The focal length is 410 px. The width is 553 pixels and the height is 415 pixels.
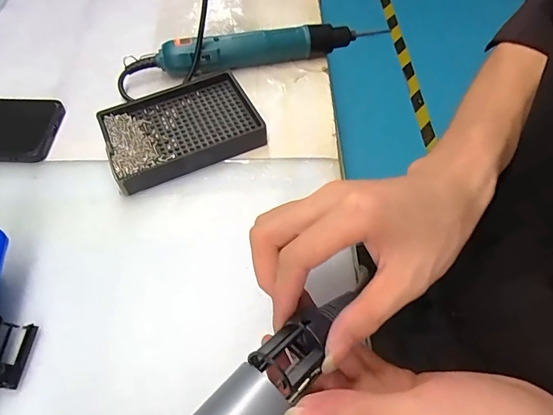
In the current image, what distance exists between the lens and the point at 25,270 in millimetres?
311

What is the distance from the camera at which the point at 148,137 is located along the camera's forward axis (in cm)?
37.2

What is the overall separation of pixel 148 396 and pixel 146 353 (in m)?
0.029

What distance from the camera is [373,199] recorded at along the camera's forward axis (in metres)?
0.219

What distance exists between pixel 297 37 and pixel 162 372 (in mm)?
348

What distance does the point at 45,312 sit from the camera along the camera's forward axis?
0.291m

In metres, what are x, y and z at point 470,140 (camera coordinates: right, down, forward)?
(0.124, -0.043, 0.276)

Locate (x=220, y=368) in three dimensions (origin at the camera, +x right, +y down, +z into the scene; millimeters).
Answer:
(-40, 113, 288)

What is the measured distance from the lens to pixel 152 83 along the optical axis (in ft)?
1.427

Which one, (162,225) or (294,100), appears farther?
(294,100)

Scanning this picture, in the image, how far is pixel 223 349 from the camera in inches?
11.61

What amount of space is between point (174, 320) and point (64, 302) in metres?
0.083

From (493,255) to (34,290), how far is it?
1.117 ft

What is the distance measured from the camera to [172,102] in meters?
0.398

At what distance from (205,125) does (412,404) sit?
0.940 feet

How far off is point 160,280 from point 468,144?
239 mm

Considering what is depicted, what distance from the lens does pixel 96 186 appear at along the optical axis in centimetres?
35.8

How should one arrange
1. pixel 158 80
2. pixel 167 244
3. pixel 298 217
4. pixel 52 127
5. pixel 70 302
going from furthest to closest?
pixel 158 80
pixel 52 127
pixel 167 244
pixel 70 302
pixel 298 217

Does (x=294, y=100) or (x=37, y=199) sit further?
(x=294, y=100)

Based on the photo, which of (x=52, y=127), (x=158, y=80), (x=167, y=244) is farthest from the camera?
(x=158, y=80)

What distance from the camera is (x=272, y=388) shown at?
212 mm

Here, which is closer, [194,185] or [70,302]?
[70,302]

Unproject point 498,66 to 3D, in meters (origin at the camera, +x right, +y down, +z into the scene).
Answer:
(0.173, -0.110, 0.337)
